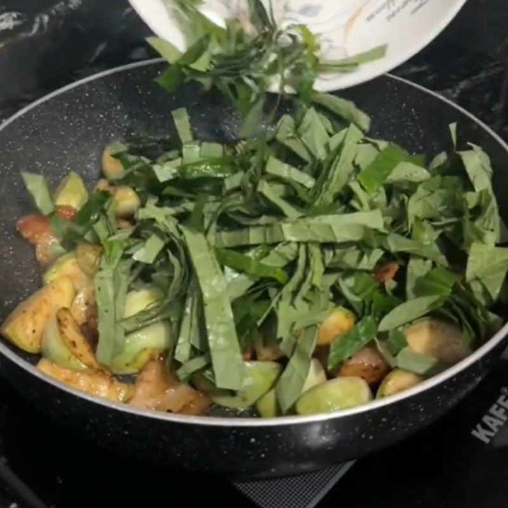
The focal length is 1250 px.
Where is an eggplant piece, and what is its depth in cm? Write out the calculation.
Location: (87, 381)
Endpoints: (37, 364), (131, 395)
Span in the image = √((131 - 37)² + (395 - 364)²) = 99 px
Actual span ≈ 4.8 cm
Depth = focal length · actual span / span in the image = 1250 · 4.8 / 99 = 60.6 cm
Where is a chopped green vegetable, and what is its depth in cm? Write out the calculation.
Location: (216, 312)
Endpoints: (197, 232), (233, 388)
Span in the image = √((233 - 197)² + (388 - 232)²) = 160 px
Actual span ≈ 7.7 cm
Depth = focal length · actual span / span in the image = 1250 · 7.7 / 160 = 60.2 cm
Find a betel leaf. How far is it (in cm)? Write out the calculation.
Location: (306, 230)
Endpoints: (214, 239), (382, 221)
Span in the image = √((382 - 214)² + (239 - 221)²) = 169 px
Actual span ≈ 8.5 cm
Depth = focal length · actual span / span in the image = 1250 · 8.5 / 169 = 62.9 cm
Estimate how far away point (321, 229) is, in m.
0.626
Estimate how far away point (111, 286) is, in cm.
63.2
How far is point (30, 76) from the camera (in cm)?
76.0
